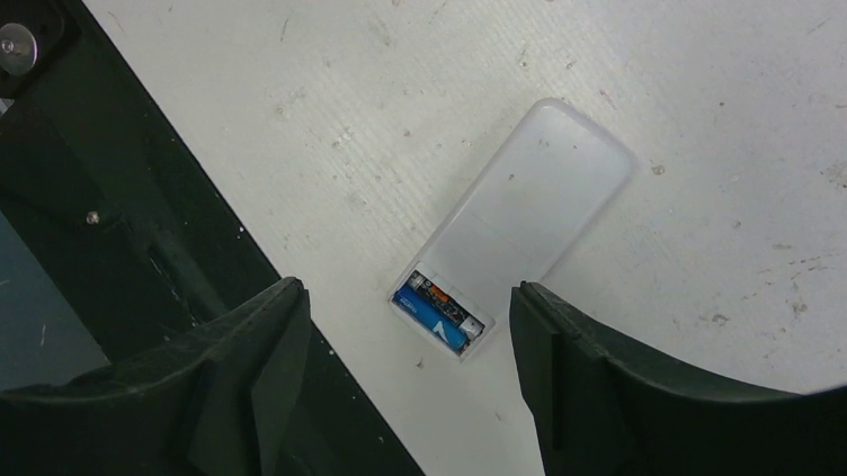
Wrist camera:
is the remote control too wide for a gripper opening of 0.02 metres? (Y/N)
Y
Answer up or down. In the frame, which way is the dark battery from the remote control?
down
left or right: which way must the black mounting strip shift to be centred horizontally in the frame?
right
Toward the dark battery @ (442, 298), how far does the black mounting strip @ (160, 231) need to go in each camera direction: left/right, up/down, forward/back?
0.166 metres to the right; 0.034 metres down; 0.045 metres back
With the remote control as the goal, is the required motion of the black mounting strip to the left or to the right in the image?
right
